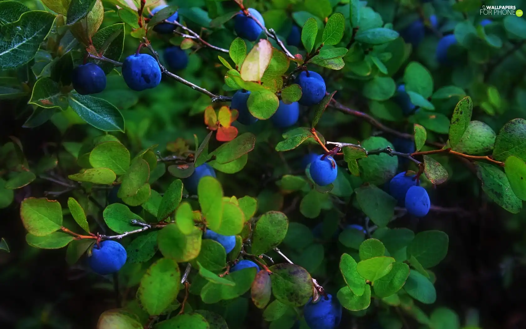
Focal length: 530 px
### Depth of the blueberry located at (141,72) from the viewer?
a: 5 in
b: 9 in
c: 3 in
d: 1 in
a: 5 in

